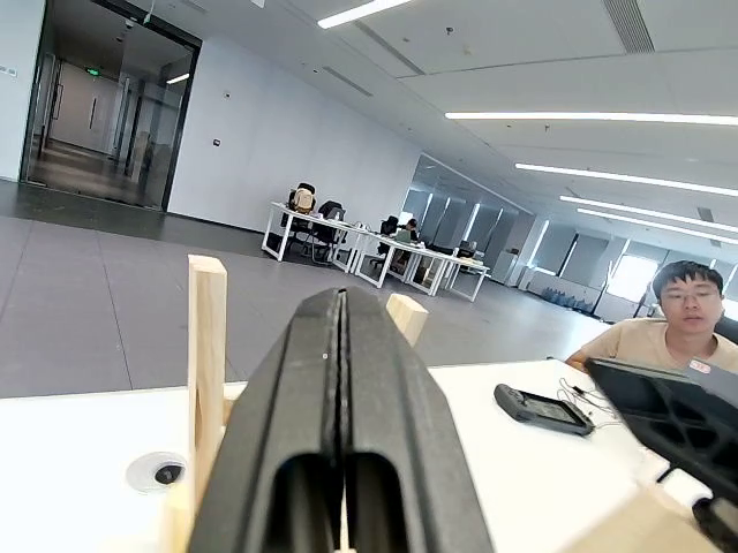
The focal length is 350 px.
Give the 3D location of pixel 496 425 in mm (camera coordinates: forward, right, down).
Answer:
(623, 232, 239)

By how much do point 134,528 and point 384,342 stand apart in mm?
319

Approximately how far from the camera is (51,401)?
1.139ft

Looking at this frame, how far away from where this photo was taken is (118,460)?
0.315 meters

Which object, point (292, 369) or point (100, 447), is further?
point (100, 447)

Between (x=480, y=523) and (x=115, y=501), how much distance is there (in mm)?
346

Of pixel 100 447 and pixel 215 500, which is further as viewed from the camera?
pixel 100 447

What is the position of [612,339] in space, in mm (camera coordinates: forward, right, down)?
(1210, 853, 164)

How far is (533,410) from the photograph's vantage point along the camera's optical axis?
674mm

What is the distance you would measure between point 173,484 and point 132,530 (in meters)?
0.049

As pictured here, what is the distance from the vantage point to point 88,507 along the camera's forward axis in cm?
26.9

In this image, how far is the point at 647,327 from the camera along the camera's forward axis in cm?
114.2

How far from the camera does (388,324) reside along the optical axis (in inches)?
2.93

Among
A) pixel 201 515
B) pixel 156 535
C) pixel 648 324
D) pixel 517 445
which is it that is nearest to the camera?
pixel 201 515

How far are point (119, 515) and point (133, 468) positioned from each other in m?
0.048

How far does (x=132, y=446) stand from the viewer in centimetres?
33.4

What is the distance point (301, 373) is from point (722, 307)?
138.5 centimetres

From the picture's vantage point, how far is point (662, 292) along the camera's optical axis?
3.489ft

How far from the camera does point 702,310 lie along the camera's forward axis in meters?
0.989

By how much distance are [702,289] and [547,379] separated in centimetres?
51.0

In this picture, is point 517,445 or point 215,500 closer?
point 215,500

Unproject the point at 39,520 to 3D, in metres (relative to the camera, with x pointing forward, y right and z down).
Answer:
(0.246, -0.236, 0.166)

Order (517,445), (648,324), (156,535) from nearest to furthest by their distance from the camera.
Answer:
1. (156,535)
2. (517,445)
3. (648,324)
